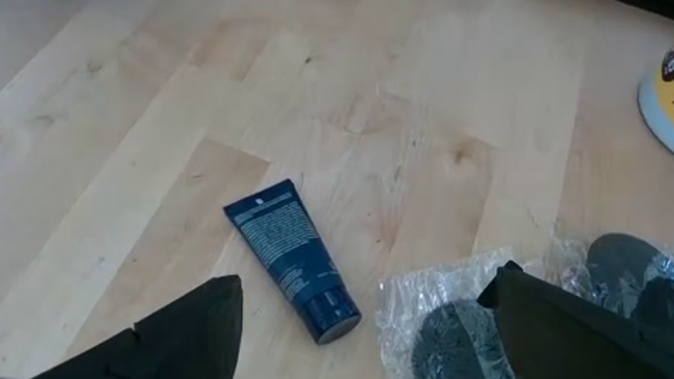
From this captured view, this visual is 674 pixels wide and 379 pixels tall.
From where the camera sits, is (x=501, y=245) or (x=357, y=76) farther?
(x=357, y=76)

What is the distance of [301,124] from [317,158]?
29mm

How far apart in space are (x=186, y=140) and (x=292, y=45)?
111 millimetres

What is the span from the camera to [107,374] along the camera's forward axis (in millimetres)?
59

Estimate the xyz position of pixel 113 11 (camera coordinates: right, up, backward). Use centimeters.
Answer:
(-17.0, 13.5, -34.4)

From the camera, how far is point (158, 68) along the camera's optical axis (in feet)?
1.06

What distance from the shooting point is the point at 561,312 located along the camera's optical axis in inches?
3.18

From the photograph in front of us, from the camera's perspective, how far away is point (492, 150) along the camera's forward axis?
321 millimetres

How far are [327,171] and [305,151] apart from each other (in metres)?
0.02

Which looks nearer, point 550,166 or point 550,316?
point 550,316

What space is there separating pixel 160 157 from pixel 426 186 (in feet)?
0.57

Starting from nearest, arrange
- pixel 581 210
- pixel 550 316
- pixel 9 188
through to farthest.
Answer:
1. pixel 550 316
2. pixel 9 188
3. pixel 581 210

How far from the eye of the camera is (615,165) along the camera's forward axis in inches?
12.87

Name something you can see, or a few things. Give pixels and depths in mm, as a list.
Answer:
- unsorted tube (291, 259): 249 mm

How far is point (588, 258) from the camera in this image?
0.932 feet

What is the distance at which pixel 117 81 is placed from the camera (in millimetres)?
315

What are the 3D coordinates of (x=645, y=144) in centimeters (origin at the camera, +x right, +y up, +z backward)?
(22.5, 3.3, -33.9)

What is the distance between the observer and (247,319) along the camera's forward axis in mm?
249
